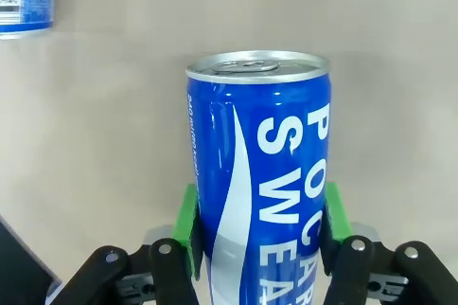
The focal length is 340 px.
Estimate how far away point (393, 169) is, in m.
0.194
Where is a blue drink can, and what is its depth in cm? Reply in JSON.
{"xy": [258, 103], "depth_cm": 10.0}
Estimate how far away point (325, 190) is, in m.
0.135
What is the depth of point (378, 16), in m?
0.169
